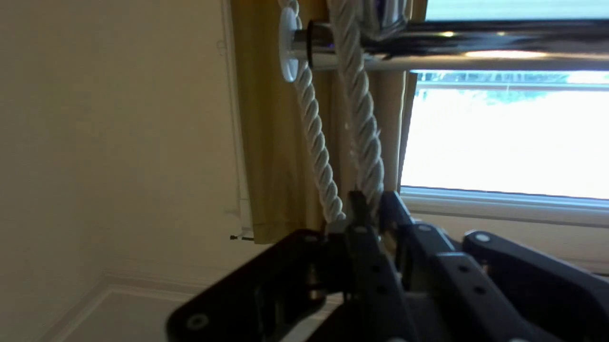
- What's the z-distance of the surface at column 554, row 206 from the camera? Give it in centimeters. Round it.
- 118 cm
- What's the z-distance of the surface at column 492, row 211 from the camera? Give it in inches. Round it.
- 48 in
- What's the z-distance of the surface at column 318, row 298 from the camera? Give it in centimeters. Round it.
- 12 cm
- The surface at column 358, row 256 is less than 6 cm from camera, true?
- no
